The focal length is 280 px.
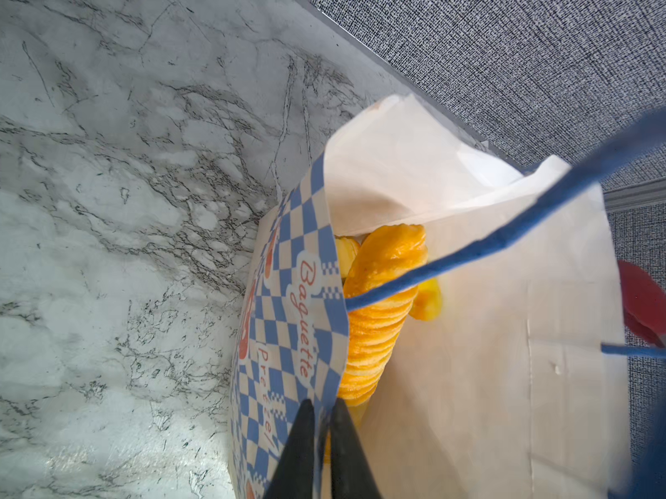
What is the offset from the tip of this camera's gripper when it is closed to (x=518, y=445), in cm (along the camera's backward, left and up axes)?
(-8.3, -12.0, -6.1)

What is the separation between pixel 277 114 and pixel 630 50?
0.51 meters

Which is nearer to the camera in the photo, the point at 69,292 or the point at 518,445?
the point at 518,445

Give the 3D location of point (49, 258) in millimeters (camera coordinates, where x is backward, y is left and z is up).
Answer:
(-243, 262, -8)

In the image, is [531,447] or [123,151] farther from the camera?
[123,151]

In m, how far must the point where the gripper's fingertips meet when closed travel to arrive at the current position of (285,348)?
0.02

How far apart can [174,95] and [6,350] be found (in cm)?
27.8

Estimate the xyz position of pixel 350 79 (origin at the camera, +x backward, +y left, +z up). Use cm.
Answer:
(-43.9, -2.6, 24.6)

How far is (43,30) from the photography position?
0.26 metres

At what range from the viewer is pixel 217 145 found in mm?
327

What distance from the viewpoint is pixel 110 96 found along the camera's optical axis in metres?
0.28

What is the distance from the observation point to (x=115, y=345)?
10.30 inches

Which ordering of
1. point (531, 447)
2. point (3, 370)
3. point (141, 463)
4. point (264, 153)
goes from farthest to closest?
1. point (264, 153)
2. point (141, 463)
3. point (3, 370)
4. point (531, 447)

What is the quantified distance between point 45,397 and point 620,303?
0.44m

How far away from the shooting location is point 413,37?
454mm

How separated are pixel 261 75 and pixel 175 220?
209 millimetres

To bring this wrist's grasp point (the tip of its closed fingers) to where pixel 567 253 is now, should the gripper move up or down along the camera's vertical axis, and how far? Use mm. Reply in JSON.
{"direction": "up", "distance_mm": 50}

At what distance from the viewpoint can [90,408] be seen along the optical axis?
248 mm

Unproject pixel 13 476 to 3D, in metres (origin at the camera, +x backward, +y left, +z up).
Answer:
(-0.219, 0.273, -0.180)

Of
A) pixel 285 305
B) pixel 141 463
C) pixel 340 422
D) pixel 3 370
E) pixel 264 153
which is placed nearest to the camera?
pixel 340 422

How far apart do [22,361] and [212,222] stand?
200 millimetres

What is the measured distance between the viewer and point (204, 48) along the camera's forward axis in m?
0.33

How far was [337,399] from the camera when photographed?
0.09 metres

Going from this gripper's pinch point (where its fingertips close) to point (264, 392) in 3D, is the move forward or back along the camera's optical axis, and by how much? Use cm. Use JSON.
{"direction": "forward", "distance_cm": 2.9}

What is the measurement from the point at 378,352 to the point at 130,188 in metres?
0.29

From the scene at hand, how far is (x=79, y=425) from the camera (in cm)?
24.3

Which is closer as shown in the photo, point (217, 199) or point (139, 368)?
point (139, 368)
